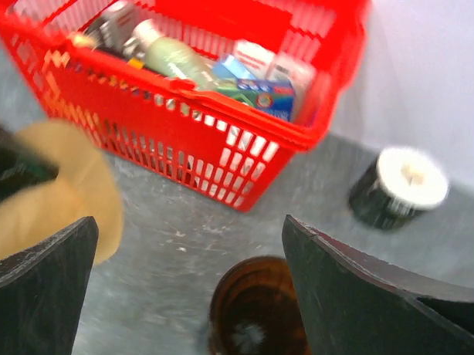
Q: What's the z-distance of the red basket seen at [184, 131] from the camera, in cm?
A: 41.5 cm
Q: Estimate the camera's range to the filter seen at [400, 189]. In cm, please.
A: 46.3 cm
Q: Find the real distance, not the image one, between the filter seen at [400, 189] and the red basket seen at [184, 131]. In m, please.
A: 0.314 m
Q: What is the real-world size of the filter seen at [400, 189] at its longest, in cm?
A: 13.0 cm
